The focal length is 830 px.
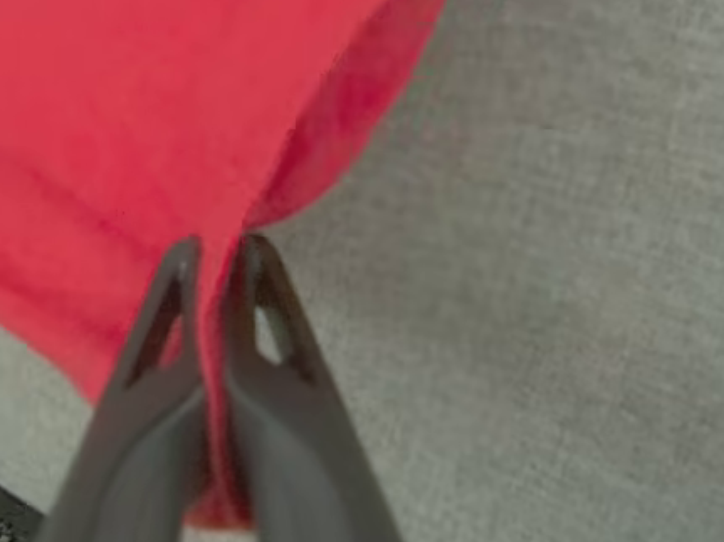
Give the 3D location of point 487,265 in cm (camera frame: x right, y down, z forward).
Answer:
(2.4, -0.1, 16.8)

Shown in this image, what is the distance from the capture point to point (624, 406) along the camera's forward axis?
0.16m

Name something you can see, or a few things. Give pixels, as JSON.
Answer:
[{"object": "hem", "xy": [219, 364]}]

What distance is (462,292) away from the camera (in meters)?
0.17

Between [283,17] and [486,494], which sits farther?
[486,494]

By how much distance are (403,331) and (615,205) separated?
4.6 centimetres

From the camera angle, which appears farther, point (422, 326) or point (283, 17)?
point (422, 326)

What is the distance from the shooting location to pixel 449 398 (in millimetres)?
173

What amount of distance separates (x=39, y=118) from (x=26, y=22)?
21 millimetres

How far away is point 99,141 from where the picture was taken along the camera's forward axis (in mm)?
160

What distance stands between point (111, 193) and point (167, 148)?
15mm

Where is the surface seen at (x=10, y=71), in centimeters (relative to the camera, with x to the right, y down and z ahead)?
(-7.4, -4.2, 16.3)

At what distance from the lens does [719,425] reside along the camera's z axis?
0.16 m

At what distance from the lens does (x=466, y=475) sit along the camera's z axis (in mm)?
173

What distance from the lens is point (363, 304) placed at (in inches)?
6.95

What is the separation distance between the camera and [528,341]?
0.551ft

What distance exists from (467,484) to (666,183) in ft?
0.22
